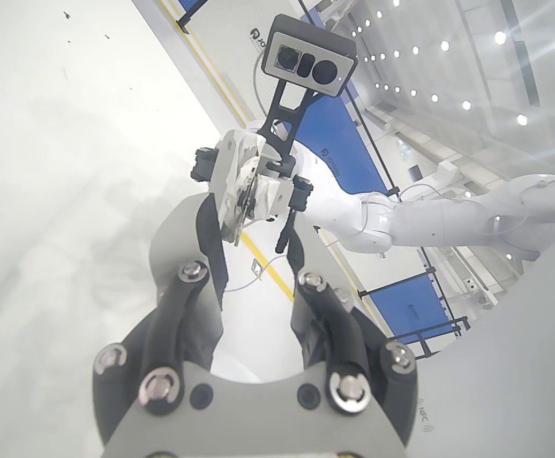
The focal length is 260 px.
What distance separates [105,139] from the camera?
1.001ft

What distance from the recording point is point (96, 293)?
22.8 cm

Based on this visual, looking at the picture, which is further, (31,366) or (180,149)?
(180,149)

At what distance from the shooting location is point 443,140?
6.81 m

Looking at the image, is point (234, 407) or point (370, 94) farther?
point (370, 94)

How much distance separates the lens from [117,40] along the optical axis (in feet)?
1.32

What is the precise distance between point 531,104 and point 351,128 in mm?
4496

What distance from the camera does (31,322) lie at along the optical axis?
17.5 centimetres

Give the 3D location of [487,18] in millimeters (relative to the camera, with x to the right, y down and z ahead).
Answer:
(3972, -3937, 4498)

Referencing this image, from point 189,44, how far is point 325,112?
1.61 m

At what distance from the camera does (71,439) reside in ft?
0.56

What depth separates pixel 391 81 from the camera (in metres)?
7.64

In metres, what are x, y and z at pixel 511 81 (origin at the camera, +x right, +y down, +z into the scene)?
(4.501, -2.813, 4.746)

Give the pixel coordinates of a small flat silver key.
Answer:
(239, 219)

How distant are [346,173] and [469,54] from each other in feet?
15.92

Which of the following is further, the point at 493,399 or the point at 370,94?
the point at 370,94

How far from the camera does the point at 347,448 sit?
6.1cm

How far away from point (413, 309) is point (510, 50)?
5.04 meters
